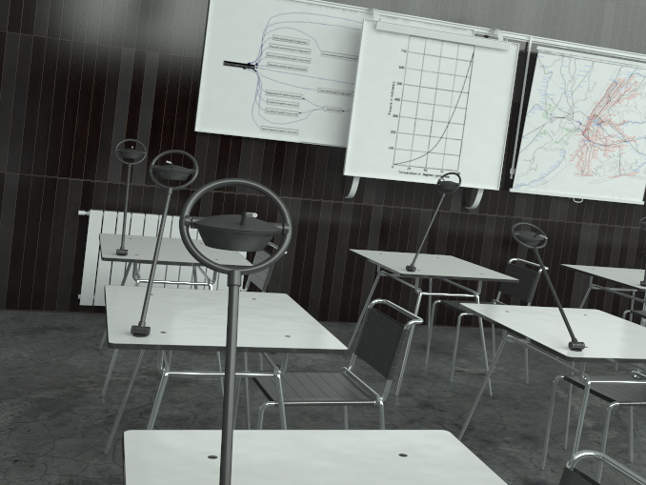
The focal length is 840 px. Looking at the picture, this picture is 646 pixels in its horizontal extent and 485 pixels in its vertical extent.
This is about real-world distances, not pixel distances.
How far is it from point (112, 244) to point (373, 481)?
3.05 metres

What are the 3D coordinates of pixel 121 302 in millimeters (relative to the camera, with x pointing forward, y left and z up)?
(2962, 686, -203)

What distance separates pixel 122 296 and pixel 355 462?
1.61m

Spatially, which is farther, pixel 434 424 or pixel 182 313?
pixel 434 424

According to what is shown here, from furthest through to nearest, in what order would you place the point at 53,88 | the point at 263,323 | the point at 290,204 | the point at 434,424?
the point at 290,204, the point at 53,88, the point at 434,424, the point at 263,323

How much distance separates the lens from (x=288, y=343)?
2591 millimetres

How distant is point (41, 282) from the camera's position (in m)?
5.64

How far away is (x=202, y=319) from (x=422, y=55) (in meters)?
3.57

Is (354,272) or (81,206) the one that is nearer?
(81,206)

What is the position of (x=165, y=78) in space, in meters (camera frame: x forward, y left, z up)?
(5.63, 1.04, 1.09)

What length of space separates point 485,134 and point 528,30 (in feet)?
3.09

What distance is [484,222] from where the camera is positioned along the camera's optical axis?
6.37m

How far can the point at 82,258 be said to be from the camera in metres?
5.67

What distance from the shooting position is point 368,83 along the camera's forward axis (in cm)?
576

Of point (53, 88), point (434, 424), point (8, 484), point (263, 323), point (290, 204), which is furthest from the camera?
point (290, 204)

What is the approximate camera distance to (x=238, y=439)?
174 centimetres

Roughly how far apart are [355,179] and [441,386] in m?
1.75

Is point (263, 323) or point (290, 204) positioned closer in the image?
point (263, 323)

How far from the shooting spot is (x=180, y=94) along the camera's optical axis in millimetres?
5673

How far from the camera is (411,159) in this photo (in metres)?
5.91

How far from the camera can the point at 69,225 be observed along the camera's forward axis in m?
5.62

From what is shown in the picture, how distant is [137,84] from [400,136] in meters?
1.80

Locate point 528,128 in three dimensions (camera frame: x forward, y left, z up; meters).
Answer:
(6.23, -1.54, 0.86)
